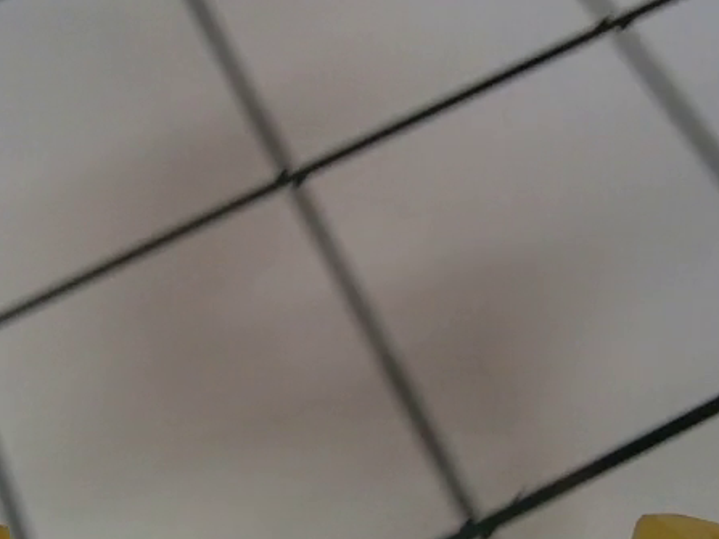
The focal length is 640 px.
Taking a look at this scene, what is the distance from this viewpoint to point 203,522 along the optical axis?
0.476ft

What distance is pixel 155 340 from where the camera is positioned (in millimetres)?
160

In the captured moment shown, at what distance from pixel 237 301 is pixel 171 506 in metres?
0.053

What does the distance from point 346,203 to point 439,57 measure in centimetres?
5.2

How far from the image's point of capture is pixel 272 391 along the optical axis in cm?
15.6

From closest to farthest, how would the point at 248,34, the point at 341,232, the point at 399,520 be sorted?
the point at 399,520, the point at 341,232, the point at 248,34

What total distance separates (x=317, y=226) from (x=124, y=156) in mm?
59

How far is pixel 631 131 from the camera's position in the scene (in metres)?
0.179

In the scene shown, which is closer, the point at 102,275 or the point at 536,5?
the point at 102,275

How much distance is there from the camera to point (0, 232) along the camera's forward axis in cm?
17.0

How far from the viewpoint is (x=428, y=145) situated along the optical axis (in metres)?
0.178

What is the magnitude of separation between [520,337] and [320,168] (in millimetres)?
69

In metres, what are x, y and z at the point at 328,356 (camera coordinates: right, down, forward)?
(-0.008, 0.022, 0.159)

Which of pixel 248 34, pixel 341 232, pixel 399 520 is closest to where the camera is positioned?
pixel 399 520

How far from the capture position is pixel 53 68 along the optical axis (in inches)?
7.36

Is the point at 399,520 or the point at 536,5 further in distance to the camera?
the point at 536,5

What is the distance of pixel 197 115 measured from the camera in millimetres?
181

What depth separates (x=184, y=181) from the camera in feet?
0.573

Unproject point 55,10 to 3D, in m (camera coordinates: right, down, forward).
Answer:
(-0.093, -0.080, 0.194)

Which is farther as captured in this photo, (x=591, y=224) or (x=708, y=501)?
(x=591, y=224)

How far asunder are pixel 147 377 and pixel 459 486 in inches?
3.21

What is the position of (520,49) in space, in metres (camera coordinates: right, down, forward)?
(0.045, -0.061, 0.188)

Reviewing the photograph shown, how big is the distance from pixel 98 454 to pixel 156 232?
0.197ft
